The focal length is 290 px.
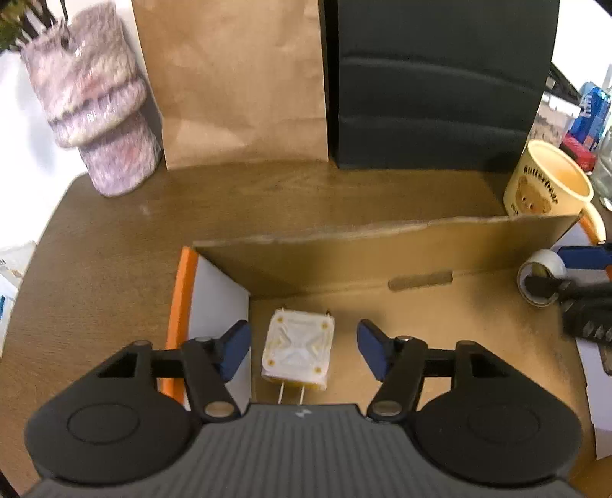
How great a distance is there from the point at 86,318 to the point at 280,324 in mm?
202

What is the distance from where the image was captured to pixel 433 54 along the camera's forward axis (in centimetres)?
20.2

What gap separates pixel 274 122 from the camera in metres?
0.288

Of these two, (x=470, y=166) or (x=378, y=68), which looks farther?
(x=470, y=166)

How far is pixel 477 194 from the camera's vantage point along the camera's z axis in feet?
0.935

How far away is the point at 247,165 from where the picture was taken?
1.053 feet

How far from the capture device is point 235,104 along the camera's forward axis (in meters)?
0.274

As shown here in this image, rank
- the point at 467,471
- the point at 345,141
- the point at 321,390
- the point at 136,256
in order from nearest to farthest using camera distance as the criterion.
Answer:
the point at 467,471
the point at 321,390
the point at 136,256
the point at 345,141

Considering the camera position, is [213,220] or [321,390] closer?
[321,390]

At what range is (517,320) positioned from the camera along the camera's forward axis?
0.625 ft

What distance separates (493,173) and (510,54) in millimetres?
166

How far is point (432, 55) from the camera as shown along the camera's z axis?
203 mm

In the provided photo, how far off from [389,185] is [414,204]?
36 millimetres

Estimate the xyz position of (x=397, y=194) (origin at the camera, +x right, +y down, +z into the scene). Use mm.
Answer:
(99, -64, 287)

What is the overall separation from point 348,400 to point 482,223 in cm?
15.2

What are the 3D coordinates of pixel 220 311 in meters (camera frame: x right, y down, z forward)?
(-0.052, 0.035, 0.172)

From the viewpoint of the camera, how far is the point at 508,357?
174mm
